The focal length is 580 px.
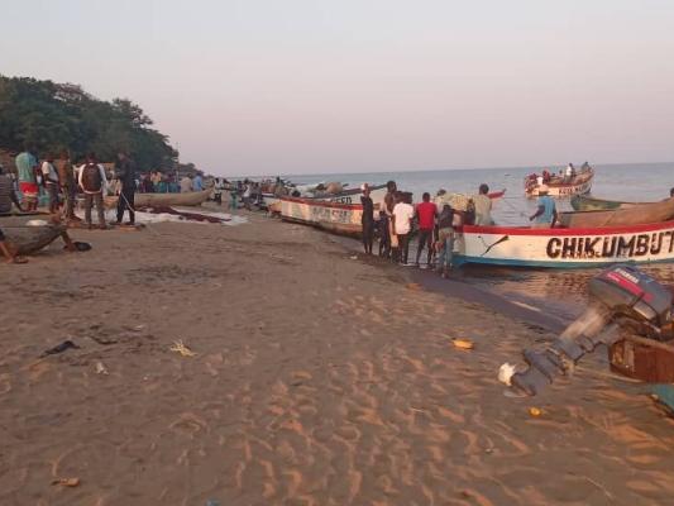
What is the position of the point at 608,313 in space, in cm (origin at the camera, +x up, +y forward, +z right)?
(-43, 421, 195)

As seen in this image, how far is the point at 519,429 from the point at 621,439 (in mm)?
721

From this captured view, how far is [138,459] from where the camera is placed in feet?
12.1

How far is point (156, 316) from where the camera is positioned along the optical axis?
22.1ft

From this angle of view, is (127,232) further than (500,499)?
Yes

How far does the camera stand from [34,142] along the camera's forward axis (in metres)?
39.2

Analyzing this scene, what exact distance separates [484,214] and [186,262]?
795 cm

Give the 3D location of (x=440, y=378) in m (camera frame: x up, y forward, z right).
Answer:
(-1.18, 5.50, 0.97)

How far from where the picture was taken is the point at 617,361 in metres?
4.47

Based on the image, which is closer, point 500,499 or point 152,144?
point 500,499

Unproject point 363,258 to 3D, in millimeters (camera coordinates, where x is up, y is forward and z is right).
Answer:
(-143, 14609, 660)

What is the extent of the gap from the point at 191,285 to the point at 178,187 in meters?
26.6

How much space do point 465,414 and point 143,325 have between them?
3.57 metres

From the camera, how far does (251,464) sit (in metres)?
3.76

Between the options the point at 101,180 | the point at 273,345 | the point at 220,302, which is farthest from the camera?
the point at 101,180

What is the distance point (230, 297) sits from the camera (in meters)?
8.01

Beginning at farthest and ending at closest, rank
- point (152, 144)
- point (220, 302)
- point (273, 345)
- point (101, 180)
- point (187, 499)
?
1. point (152, 144)
2. point (101, 180)
3. point (220, 302)
4. point (273, 345)
5. point (187, 499)

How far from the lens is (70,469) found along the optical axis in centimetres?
351

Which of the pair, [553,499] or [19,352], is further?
[19,352]

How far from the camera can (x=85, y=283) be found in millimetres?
7916

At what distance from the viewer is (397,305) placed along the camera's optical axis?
850 cm

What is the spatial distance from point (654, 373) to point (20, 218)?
1344 centimetres

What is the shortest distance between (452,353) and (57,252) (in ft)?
23.9
